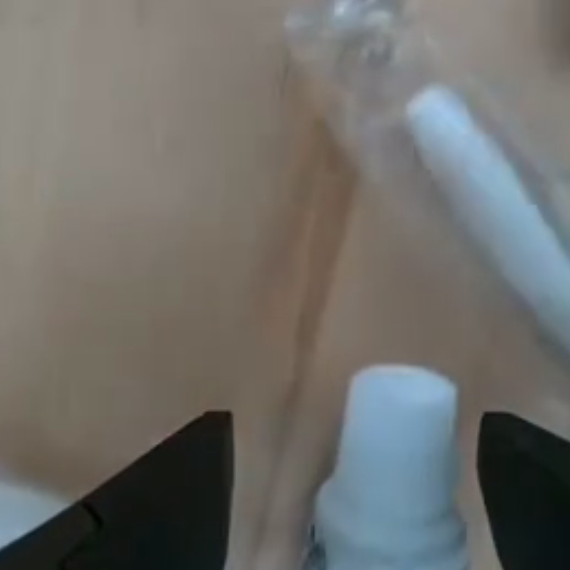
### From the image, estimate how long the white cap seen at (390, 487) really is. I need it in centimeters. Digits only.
2.4

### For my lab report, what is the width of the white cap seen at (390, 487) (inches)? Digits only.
0.7

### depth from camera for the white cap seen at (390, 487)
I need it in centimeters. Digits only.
10.3

